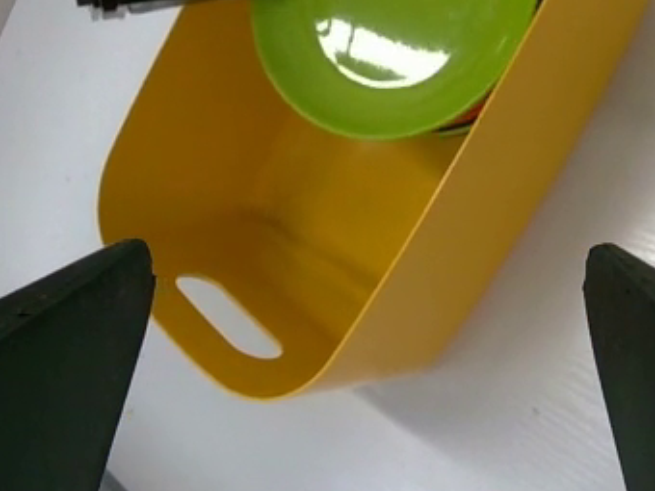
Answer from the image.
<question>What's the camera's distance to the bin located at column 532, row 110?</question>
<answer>32 cm</answer>
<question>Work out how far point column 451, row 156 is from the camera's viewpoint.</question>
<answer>43 cm</answer>
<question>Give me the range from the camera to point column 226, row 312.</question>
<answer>53 cm</answer>
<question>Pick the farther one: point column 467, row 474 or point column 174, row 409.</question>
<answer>point column 174, row 409</answer>
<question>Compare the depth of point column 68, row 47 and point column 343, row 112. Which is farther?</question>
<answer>point column 68, row 47</answer>
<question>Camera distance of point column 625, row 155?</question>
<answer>37 cm</answer>
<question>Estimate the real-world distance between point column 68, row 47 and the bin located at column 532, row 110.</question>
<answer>52 cm</answer>
